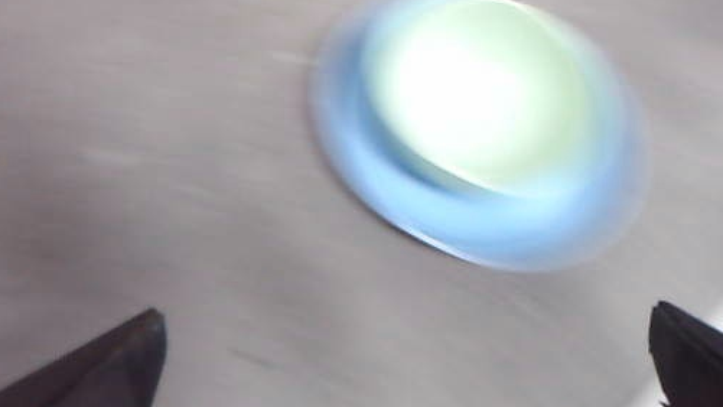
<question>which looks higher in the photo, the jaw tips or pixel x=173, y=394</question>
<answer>The jaw tips</answer>
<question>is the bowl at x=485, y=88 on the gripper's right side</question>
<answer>Yes</answer>
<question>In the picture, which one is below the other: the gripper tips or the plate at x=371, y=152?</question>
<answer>The gripper tips</answer>
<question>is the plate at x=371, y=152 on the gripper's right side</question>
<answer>No</answer>
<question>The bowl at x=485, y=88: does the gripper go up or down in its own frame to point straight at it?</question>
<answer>down</answer>
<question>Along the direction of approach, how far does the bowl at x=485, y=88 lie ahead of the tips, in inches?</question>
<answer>11.9</answer>
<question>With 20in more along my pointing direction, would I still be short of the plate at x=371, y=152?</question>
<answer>No</answer>
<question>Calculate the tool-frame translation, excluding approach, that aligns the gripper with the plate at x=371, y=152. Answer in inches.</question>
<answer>left by 1.0, then down by 2.3</answer>
